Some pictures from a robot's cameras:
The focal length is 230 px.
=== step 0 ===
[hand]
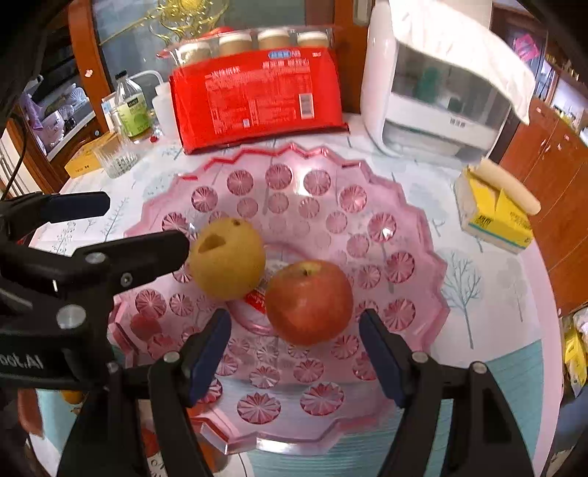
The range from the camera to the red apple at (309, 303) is 14.8 cm.
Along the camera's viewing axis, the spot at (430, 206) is 27.5 cm out.
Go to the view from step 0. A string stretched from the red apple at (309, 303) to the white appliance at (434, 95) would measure 33.8 cm.
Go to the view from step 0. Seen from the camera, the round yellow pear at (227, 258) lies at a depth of 16.7 cm.
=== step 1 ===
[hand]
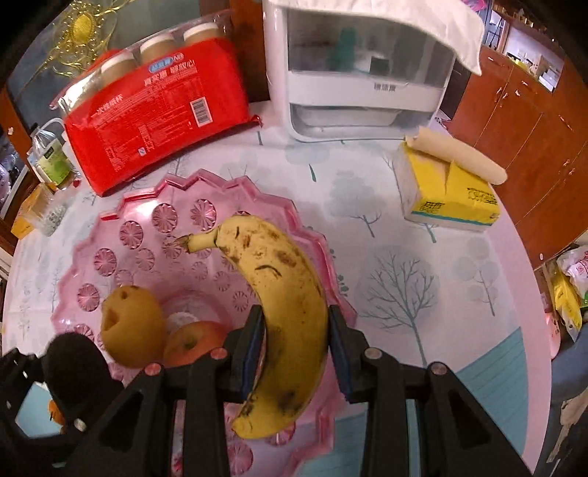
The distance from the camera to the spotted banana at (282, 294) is 10.5 cm.
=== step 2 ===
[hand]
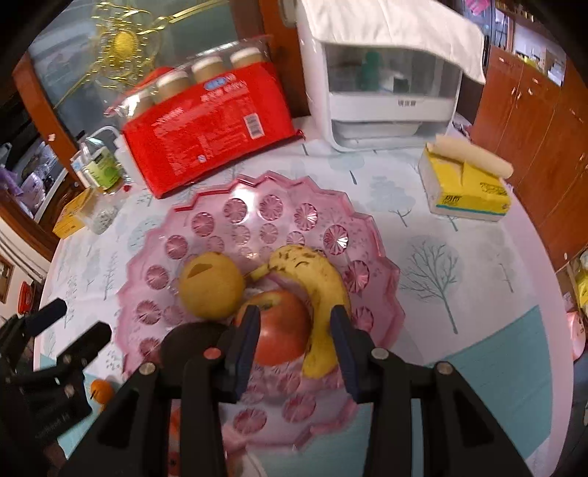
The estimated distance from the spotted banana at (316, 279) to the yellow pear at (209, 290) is 9.4 cm.
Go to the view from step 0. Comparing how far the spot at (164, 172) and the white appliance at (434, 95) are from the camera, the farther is the spot at (164, 172).
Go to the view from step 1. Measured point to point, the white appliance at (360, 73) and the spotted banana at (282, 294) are 25.9 cm apart.
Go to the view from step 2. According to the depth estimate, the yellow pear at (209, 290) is 18.6 cm from the camera.
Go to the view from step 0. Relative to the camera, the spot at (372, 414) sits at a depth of 9.9 cm.
